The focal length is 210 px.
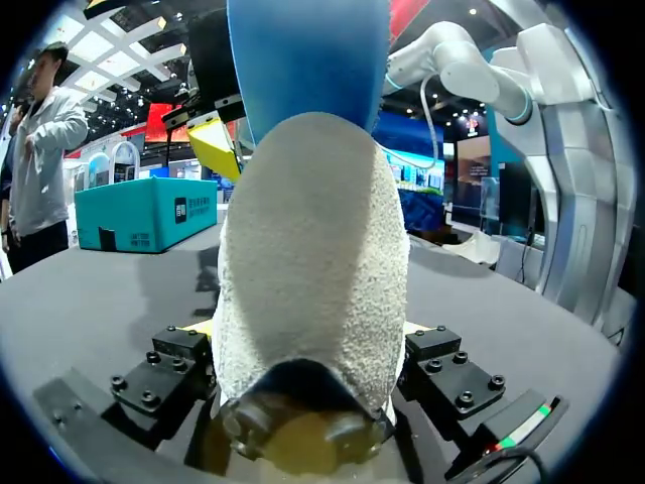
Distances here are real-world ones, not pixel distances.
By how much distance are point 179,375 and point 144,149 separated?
668.9 cm

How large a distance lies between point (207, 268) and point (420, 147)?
3416mm

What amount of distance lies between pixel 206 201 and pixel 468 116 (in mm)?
5794

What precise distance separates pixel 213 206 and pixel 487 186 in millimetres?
2441

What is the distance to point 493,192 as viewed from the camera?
1.586 m

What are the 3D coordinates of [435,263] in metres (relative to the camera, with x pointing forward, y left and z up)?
(0.336, -0.214, -0.039)

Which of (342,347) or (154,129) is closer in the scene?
(342,347)

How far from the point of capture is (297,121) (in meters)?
0.064

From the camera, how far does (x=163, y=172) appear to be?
429.3 cm

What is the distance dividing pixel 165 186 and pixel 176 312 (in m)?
0.285

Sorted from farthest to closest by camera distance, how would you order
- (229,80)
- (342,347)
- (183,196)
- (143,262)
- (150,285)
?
(183,196), (143,262), (150,285), (229,80), (342,347)

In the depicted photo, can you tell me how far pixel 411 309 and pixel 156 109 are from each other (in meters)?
6.751

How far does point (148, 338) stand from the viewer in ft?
0.387

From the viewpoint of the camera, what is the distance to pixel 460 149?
3978 millimetres

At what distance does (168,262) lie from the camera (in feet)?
0.926

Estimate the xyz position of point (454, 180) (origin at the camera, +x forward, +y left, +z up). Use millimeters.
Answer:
(4292, -3390, 1486)

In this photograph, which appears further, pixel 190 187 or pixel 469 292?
pixel 190 187

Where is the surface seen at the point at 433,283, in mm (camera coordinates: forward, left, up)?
(253, -160, -57)

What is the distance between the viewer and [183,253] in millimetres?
333

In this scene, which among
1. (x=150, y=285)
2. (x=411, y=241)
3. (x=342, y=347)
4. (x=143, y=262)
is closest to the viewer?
(x=342, y=347)

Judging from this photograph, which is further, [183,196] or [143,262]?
[183,196]

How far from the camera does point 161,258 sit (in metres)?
0.296

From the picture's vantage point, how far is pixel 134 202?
283 mm
